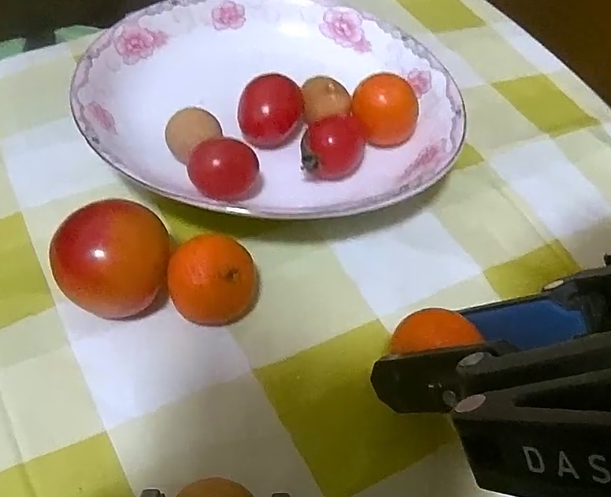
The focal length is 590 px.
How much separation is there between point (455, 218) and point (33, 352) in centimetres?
19.4

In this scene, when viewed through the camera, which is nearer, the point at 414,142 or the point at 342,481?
the point at 342,481

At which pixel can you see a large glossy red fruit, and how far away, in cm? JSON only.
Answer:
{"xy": [109, 256], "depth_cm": 19.1}

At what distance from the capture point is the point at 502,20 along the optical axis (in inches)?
16.31

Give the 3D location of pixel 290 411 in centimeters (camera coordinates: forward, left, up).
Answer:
(20.1, 0.5, -5.7)

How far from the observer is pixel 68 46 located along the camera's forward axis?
327mm

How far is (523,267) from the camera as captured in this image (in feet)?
0.86

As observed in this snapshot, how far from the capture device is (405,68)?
1.010 ft

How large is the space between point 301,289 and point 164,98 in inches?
5.03

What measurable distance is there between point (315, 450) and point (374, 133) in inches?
5.89

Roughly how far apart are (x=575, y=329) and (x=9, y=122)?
0.28 metres

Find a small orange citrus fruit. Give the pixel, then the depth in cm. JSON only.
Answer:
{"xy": [212, 277], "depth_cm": 20.3}

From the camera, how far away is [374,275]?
0.24 metres

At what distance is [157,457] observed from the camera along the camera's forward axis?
181 mm

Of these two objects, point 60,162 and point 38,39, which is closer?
point 60,162

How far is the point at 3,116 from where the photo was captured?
0.922 feet

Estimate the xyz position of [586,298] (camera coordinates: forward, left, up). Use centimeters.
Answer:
(16.2, -8.4, -1.1)

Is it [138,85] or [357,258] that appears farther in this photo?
[138,85]

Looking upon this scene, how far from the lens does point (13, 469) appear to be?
0.549ft
